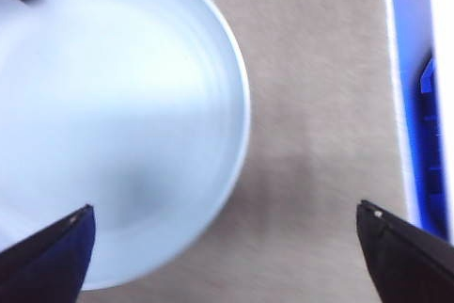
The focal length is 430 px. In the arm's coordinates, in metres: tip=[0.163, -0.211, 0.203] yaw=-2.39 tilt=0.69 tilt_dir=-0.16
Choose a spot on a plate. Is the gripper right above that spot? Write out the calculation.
Plate: pixel (100, 92)
Spot straight below the gripper: (351, 207)
Error right in the image ≈ -0.126 m
Error up in the image ≈ 0.072 m
Image right, in the arm's axes = (cos(yaw), sin(yaw)) = (cos(-2.39), sin(-2.39)) = (-0.731, -0.683)
Image up, in the arm's axes = (-sin(yaw), cos(yaw)) = (0.683, -0.731)
Move = error right * image right + error up * image up = -0.126 * (-0.731, -0.683) + 0.072 * (0.683, -0.731) = (0.141, 0.033) m
Target = tip + move = (0.163, -0.211) + (0.141, 0.033) = (0.304, -0.178) m
Distance to move = sqrt(0.141^2 + 0.033^2) = 0.145 m
Lined up (within 0.02 m)? 0.145 >= 0.02, so no
